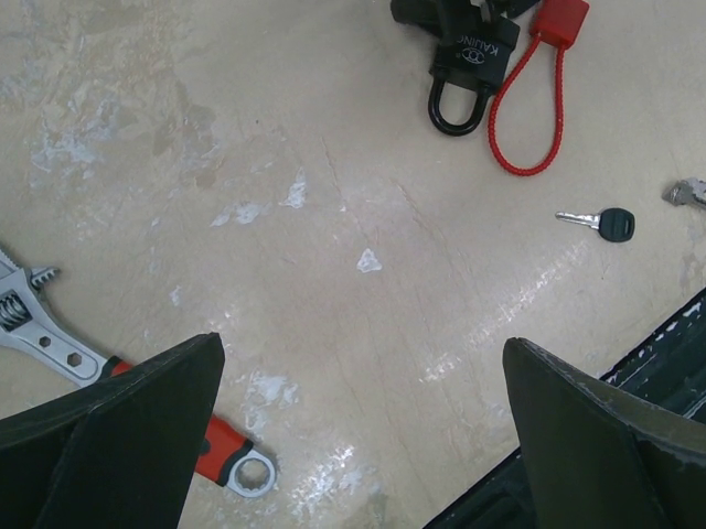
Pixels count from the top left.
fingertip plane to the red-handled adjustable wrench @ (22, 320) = 9.1 cm
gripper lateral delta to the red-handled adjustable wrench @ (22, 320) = 22.0 cm left
